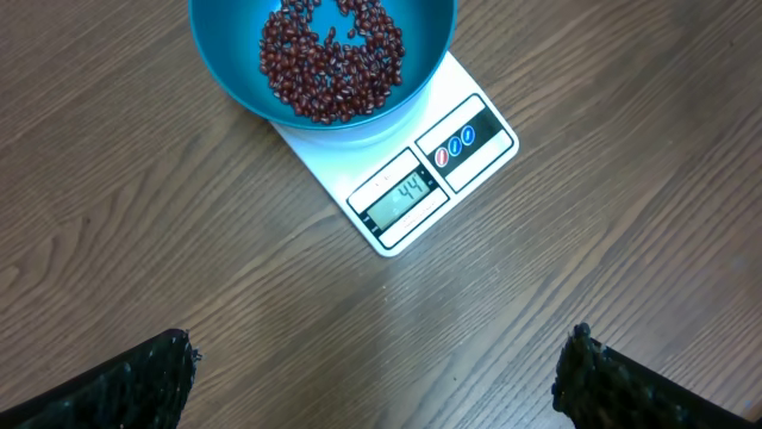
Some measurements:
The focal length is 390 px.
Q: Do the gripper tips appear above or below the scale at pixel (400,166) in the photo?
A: The gripper tips appear below the scale at pixel (400,166) in the photo.
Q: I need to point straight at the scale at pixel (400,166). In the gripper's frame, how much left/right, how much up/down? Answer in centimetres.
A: Shift 1.5 cm to the right and 3.0 cm down.
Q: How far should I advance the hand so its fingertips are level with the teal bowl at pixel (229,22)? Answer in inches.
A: Still 9.1 in.
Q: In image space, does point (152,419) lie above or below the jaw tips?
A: Point (152,419) appears below the jaw tips in the picture.
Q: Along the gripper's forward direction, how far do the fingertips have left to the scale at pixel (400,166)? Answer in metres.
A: Around 0.229 m forward.
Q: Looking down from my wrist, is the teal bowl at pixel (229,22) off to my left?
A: Yes
